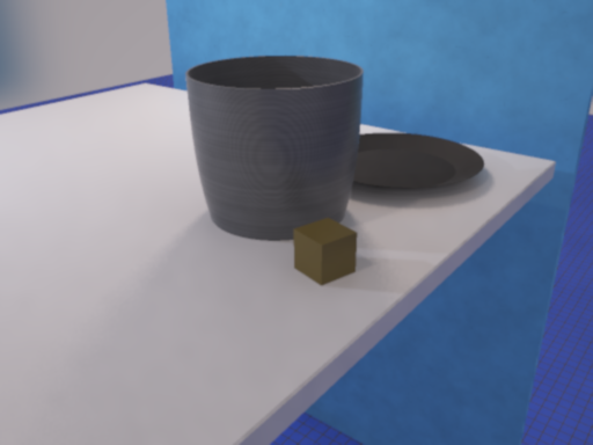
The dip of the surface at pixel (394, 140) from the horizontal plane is 24°.
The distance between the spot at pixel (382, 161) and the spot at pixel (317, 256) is 38 cm.
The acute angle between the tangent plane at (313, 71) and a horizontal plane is 90°.
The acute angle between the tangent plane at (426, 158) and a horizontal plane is 2°.
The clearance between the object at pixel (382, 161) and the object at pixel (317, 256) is 17 cm.
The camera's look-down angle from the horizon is 25°.
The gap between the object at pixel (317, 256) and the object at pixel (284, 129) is 4 cm.
